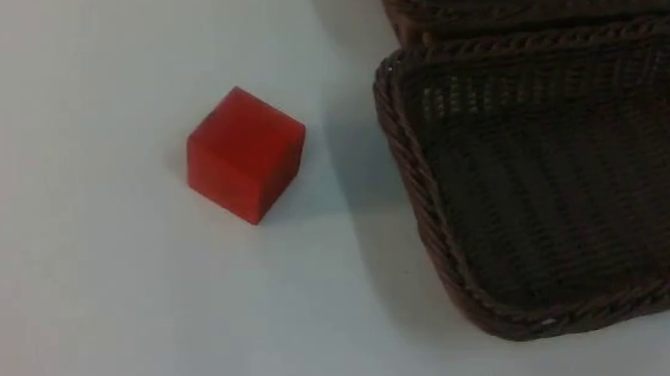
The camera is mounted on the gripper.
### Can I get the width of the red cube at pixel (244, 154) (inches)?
I'd estimate 2.7 inches.

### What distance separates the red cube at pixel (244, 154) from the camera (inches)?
15.8 inches.

